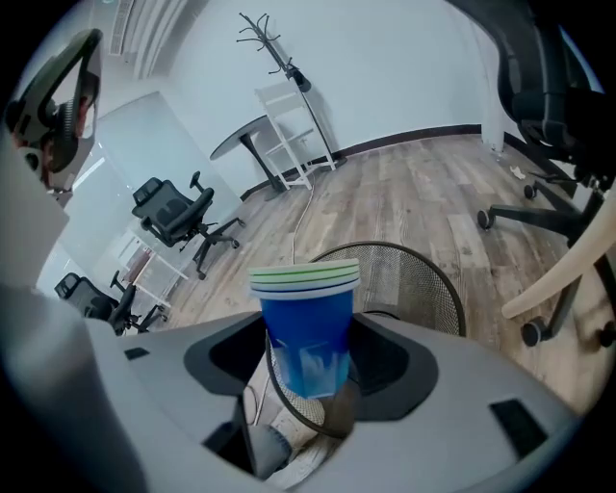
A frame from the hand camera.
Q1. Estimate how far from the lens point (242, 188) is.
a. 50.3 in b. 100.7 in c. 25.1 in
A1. b

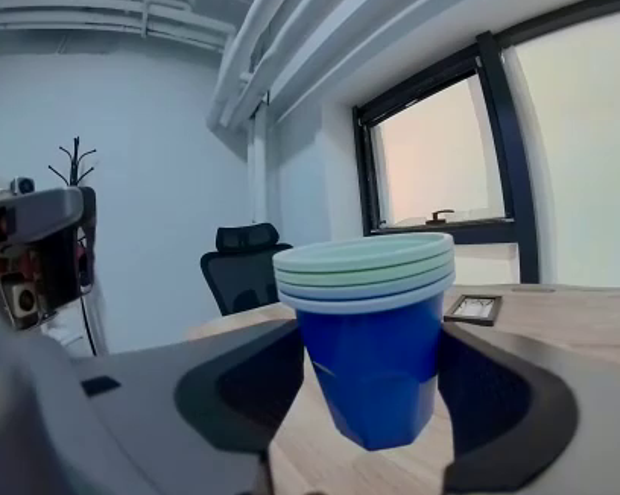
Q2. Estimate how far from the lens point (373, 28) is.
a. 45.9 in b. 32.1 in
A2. b

